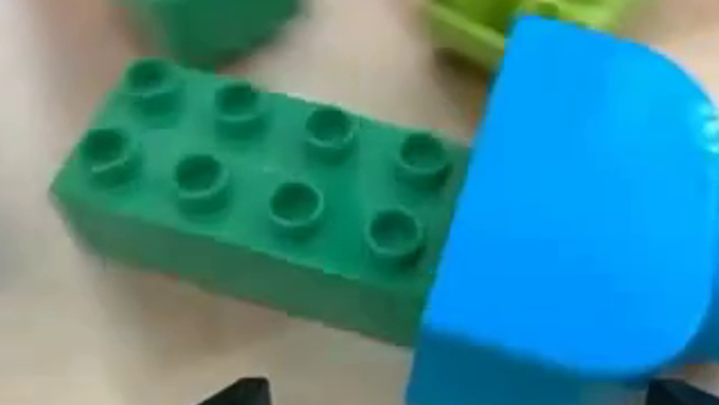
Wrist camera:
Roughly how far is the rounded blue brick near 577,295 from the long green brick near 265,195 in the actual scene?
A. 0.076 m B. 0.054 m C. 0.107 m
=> B
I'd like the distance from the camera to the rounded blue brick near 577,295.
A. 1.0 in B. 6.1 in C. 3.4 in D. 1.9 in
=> C
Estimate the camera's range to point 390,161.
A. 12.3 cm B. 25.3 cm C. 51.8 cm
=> A
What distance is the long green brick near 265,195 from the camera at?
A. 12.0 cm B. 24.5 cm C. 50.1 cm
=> A
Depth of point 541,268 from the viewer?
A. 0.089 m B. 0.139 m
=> A
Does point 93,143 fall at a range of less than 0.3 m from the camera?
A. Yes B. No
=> A
